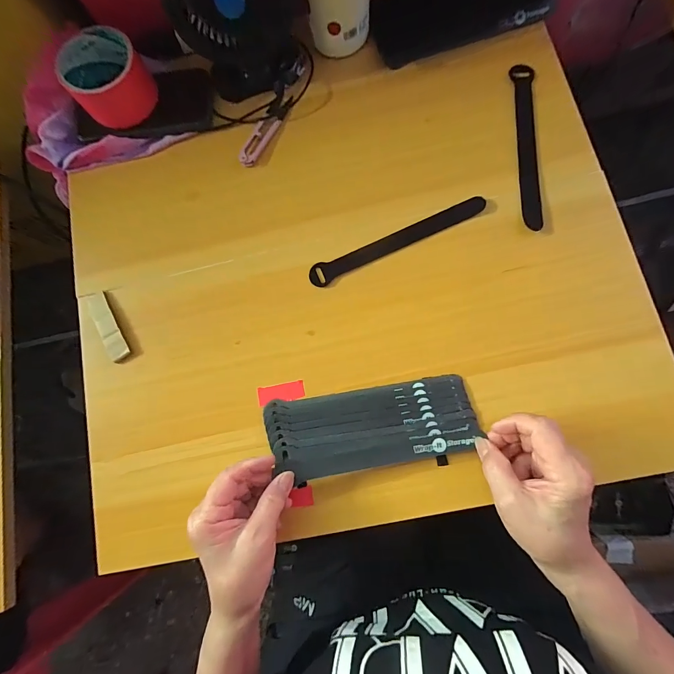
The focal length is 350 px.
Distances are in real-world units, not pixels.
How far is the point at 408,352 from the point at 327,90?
318mm

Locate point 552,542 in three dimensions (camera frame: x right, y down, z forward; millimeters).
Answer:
(156, 148, 251)

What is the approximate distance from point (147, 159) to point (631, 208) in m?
1.17

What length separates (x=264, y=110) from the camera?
420mm

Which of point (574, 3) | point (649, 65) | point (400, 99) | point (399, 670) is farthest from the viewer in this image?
point (649, 65)

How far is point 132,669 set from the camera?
2.832 ft

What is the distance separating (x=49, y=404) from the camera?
0.79 meters

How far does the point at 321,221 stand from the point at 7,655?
0.87 m

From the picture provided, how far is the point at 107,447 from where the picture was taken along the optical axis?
0.38 m

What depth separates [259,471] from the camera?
313 millimetres

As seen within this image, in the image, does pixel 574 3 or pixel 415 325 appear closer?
pixel 415 325

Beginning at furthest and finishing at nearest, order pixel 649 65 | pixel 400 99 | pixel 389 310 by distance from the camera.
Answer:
pixel 649 65
pixel 400 99
pixel 389 310

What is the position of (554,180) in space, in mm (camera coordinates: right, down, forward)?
(226, -163, 362)

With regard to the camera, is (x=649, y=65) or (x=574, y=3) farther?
(x=649, y=65)

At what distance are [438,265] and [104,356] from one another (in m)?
0.38

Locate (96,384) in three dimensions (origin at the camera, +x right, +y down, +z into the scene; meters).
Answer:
(-0.267, 0.052, 0.386)

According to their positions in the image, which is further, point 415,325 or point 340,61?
point 340,61

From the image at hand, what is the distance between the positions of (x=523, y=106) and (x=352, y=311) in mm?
290

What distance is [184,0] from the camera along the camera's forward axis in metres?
0.34

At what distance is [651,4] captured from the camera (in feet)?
1.66

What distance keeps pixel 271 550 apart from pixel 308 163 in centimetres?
39.6

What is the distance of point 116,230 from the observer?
0.40 meters

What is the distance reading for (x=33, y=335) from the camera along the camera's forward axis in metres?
0.77
